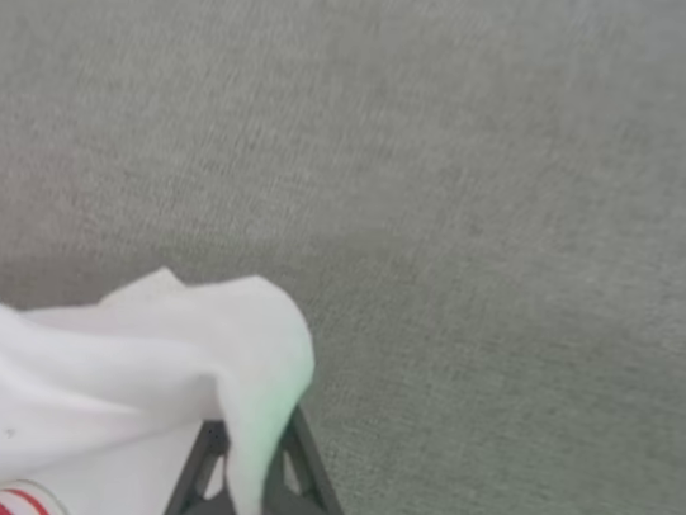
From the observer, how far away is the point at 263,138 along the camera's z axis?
22.3cm

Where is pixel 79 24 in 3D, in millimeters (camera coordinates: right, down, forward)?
(-105, -94, 246)

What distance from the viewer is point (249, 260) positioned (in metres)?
0.206

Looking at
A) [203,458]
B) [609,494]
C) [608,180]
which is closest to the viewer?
[203,458]

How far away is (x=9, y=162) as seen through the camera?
0.222m

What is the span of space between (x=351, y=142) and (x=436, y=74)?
0.129 ft

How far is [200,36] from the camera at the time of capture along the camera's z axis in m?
0.241

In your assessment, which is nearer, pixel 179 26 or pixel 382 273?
pixel 382 273

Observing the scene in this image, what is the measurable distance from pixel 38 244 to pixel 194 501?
0.166 meters

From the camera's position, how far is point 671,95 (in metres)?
0.228

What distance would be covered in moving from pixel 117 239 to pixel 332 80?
0.095 metres

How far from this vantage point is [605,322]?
7.82 inches

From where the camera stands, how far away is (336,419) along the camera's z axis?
189mm

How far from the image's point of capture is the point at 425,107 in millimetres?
226

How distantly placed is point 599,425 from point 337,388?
0.074 meters

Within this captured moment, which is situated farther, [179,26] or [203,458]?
[179,26]

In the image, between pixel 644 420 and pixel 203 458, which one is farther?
pixel 644 420

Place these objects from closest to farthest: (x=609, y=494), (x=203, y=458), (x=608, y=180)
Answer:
(x=203, y=458), (x=609, y=494), (x=608, y=180)

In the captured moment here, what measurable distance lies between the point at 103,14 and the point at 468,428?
0.206 m

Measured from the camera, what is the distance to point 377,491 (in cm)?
18.2

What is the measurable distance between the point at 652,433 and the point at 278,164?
0.455ft

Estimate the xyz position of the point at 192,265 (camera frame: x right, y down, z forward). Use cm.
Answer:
(-5.0, 0.3, 20.5)

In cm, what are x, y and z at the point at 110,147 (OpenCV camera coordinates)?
(-8.4, -4.0, 22.3)
